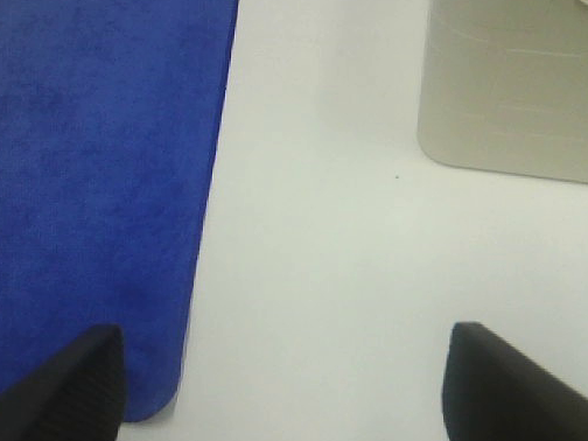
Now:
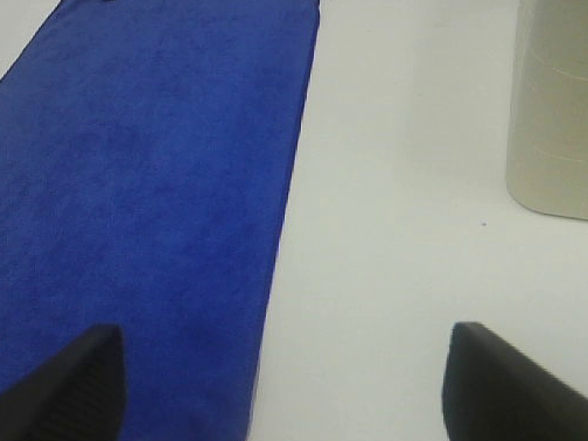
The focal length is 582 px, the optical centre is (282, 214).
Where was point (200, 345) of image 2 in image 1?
[132, 302]
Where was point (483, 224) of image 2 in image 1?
[397, 177]
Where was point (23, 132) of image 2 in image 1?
out of view
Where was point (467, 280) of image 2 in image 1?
[382, 230]
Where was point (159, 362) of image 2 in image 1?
[92, 320]
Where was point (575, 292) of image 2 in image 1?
[477, 236]
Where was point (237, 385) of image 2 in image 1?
[169, 337]
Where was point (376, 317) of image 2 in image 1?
[299, 268]
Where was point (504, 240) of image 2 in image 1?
[416, 192]
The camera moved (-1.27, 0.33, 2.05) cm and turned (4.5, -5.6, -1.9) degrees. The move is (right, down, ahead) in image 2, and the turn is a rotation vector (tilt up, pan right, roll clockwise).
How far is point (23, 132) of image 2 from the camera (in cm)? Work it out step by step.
Same point in image 1: out of view, so can't triangulate
Estimated depth ≈ 57.1 cm
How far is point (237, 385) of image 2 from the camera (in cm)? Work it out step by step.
Same point in image 1: (169, 337)
Lens distortion: small
With the camera's turn undone = (169, 337) rotated by (-4.5, 5.6, 1.9) degrees = (221, 381)
Disparity in x = 221 − 237 = -16 px
Pixels from centre = 221 − 282 = -61 px
Depth = (focal length × move right − pixels from centre × move ahead) ÷ disparity = (582 × (-1.27) − (-61) × 2.05) ÷ (-16) = (-739.14 − (-125.05)) ÷ (-16) = -614.09 ÷ (-16) = 38.4 cm
